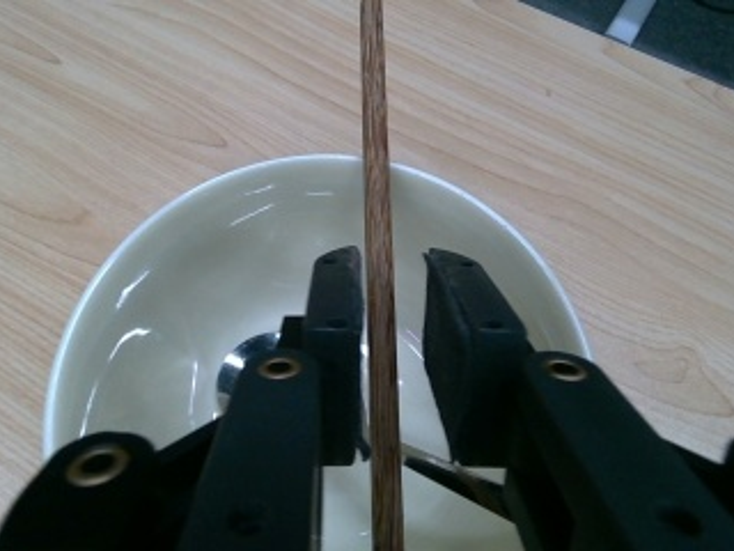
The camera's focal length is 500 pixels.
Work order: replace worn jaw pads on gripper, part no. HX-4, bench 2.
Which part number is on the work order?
HX-4
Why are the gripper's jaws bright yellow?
They aren't; they're black.
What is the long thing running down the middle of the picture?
It is a thin brown wooden stick, like a chopstick.
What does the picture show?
A black gripper is around a thin brown wooden stick above a pale bowl with a metal utensil in it, on a wood-grain table.
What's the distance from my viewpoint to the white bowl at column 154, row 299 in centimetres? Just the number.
13.3
